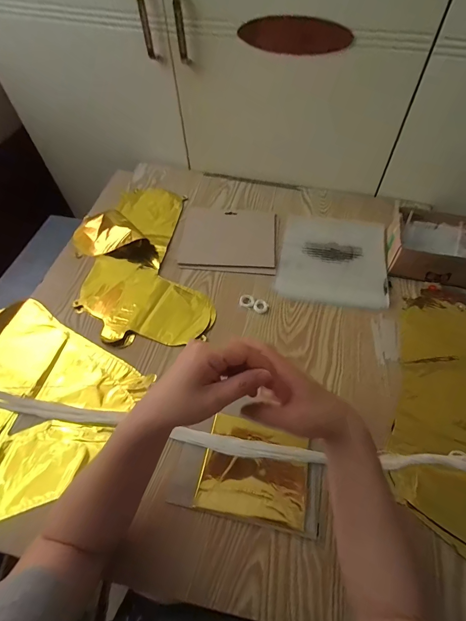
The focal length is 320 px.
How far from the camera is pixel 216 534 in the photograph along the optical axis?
1.236 feet

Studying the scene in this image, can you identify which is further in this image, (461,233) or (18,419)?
(461,233)

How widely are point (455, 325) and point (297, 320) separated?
0.275 m

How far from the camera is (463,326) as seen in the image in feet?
1.734

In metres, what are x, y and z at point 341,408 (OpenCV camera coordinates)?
(0.100, 0.090, 0.279)

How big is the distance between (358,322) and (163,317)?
34.7 centimetres

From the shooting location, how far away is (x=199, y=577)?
0.353 meters

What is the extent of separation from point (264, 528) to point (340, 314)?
360 mm

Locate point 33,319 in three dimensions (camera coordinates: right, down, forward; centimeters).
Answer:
(-34.9, 1.7, 57.4)

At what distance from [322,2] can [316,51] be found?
3.00 inches

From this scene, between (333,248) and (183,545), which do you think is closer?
(183,545)

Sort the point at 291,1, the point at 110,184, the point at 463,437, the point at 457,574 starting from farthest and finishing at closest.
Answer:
the point at 110,184
the point at 291,1
the point at 463,437
the point at 457,574

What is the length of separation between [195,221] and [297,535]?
0.604 m

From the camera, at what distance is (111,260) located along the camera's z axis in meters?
0.653

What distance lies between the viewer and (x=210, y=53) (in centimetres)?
62.6

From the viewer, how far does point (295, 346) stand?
0.525 meters

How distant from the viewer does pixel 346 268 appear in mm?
724

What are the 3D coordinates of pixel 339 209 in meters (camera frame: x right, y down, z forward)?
(0.255, -0.241, 0.762)

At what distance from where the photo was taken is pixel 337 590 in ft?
1.105

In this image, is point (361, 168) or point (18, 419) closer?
point (18, 419)

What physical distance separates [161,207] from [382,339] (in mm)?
545

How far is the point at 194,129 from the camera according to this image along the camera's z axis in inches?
28.96

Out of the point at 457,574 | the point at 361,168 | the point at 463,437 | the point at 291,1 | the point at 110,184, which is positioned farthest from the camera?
the point at 110,184
